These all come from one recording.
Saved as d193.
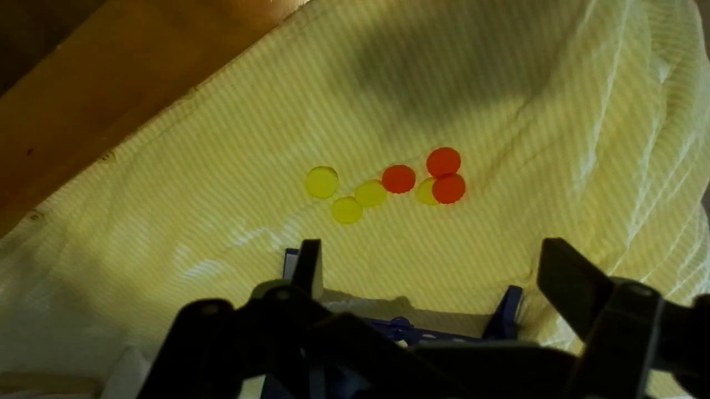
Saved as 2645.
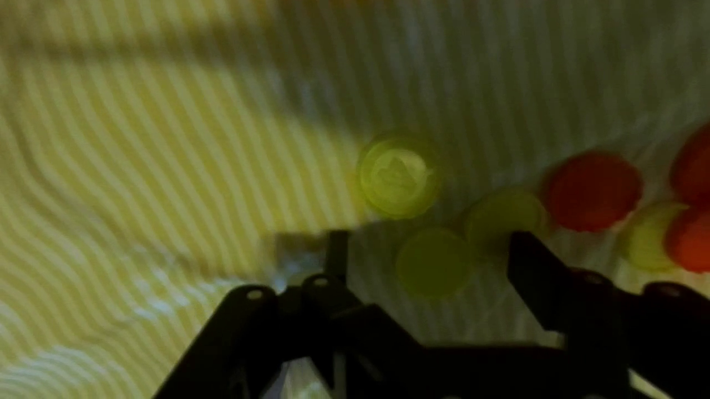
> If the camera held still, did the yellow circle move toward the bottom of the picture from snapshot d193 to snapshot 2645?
Yes
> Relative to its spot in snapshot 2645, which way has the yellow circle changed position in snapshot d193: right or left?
Left
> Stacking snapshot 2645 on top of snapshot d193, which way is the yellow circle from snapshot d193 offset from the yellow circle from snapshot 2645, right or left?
Left
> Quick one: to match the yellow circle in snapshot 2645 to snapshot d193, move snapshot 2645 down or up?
Up
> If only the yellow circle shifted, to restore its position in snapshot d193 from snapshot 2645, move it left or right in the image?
Left
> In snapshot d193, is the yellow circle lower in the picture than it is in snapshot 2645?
No
